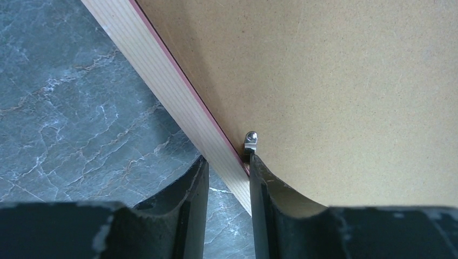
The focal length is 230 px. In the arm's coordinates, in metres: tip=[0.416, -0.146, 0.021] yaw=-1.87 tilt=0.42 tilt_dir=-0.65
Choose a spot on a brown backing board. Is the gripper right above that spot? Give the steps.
Brown backing board: at (325, 74)
Spot straight below the gripper: (229, 159)
Offset right in the picture ≈ 0.054 m
Offset up in the picture ≈ 0.053 m
Picture right, in the arm's axes = (cos(yaw), sin(yaw)) = (cos(-1.87), sin(-1.87)) = (-0.295, -0.956)
Picture up, in the arm's axes = (-sin(yaw), cos(yaw)) = (0.956, -0.295)
Move = offset right * picture right + offset up * picture up = 0.054 * (-0.295, -0.956) + 0.053 * (0.956, -0.295) = (0.035, -0.067) m
Target = tip + move = (0.416, -0.146) + (0.035, -0.067) = (0.451, -0.213) m
Length of the move = sqrt(0.035^2 + (-0.067)^2) = 0.076 m
Lined up (within 0.02 m)? 0.076 >= 0.02, so no
